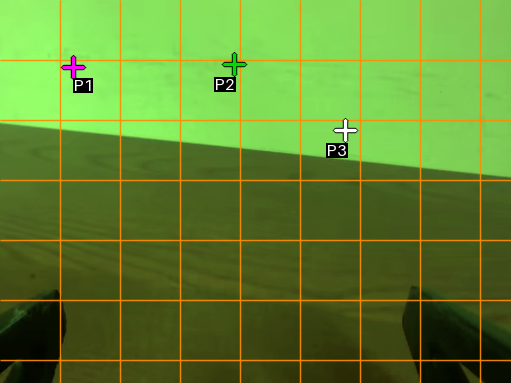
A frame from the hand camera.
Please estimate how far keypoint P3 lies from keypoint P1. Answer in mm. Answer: ~482 millimeters.
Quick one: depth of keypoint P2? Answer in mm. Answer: ~549 millimeters.
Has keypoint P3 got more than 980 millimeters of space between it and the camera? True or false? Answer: False.
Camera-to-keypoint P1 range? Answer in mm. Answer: ~584 millimeters.
